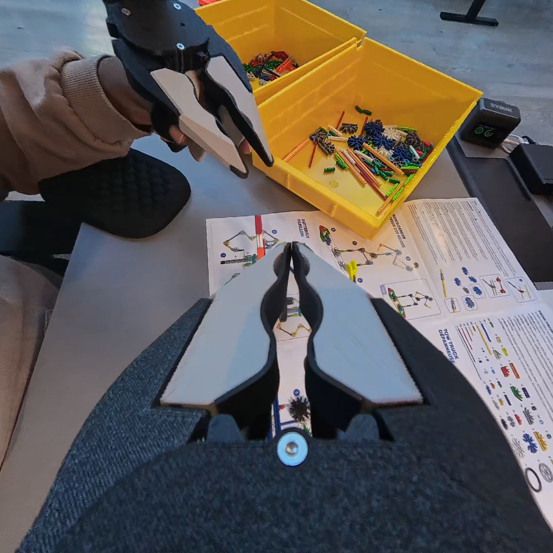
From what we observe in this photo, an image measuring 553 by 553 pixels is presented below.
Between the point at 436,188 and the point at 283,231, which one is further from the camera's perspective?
the point at 436,188

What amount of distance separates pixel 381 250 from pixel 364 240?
2.7 cm

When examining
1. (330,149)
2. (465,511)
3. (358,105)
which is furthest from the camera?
(358,105)

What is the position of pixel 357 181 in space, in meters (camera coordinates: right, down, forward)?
(0.131, -0.152, 0.425)

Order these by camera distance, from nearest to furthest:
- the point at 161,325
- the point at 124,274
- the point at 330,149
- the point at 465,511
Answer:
1. the point at 465,511
2. the point at 161,325
3. the point at 124,274
4. the point at 330,149

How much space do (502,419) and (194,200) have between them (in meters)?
0.46

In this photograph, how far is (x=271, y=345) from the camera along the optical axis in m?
0.08

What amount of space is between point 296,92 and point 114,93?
22.2 centimetres

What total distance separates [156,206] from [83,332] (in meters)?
0.17

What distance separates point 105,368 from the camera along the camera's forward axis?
0.29m

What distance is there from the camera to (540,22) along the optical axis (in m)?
2.51

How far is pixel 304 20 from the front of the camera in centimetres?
49.8

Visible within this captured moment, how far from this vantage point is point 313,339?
0.261 ft

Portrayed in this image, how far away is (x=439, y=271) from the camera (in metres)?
0.36

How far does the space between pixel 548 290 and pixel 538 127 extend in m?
2.17

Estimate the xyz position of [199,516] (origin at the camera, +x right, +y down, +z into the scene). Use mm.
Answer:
(-12, 38, 45)

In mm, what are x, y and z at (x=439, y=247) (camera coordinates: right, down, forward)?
(236, -43, 376)

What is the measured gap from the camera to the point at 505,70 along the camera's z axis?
200.4 cm

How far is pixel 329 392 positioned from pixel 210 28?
31.3 cm

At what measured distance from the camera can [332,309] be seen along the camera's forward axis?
8.9 cm

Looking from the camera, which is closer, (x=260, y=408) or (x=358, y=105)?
(x=260, y=408)

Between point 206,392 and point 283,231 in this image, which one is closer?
point 206,392

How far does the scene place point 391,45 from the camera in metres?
2.04
